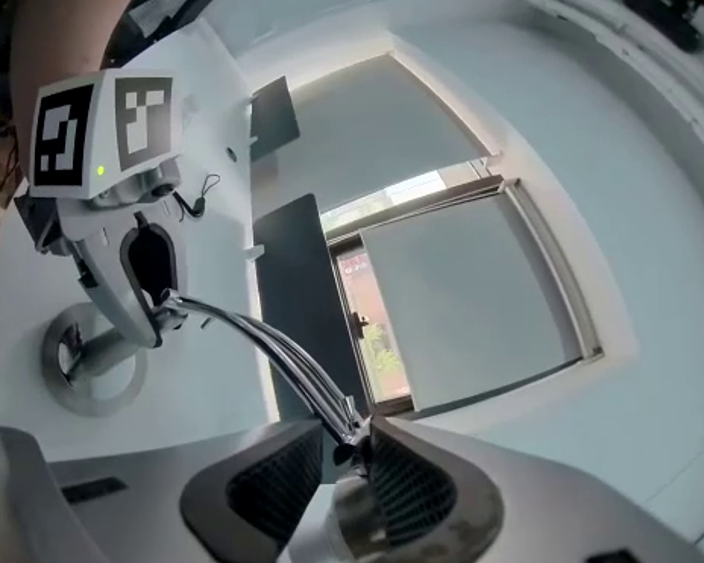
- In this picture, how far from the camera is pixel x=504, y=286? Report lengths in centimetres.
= 71.5
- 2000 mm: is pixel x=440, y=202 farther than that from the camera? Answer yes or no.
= No.
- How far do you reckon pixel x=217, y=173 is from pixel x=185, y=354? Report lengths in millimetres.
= 597
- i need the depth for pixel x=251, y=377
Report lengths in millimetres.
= 516
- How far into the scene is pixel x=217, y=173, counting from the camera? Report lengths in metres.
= 0.676
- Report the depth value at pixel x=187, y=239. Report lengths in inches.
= 18.6
